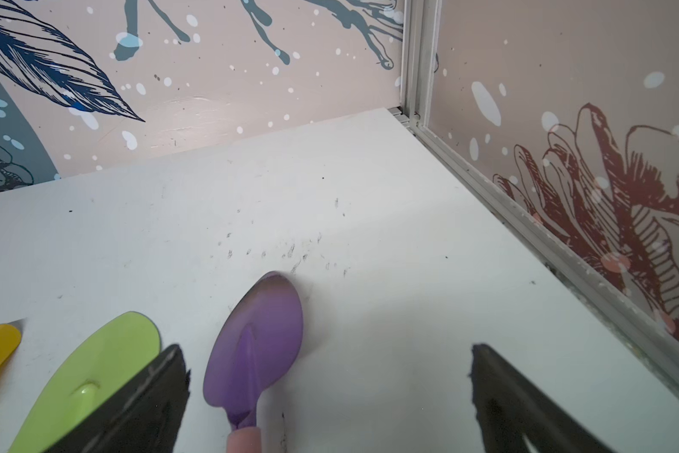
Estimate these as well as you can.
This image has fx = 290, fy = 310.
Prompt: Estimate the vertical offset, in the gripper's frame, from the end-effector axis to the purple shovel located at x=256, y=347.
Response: down: 7.0 centimetres

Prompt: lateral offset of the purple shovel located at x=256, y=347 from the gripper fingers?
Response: left: 4.2 centimetres

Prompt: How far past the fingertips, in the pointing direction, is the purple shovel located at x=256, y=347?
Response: 5.6 centimetres

